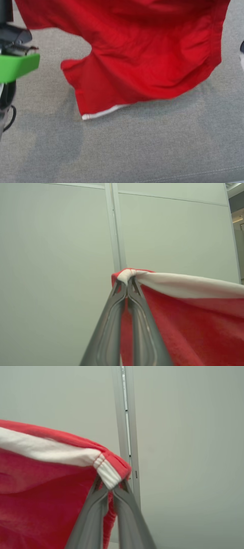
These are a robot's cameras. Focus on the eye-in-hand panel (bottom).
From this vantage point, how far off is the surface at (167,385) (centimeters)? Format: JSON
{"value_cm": 56.5}

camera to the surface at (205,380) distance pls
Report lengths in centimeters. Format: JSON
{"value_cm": 53.6}

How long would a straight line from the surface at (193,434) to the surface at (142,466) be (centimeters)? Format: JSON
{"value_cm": 22.3}

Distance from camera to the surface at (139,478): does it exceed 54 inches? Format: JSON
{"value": false}

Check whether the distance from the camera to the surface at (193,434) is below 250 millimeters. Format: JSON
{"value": false}

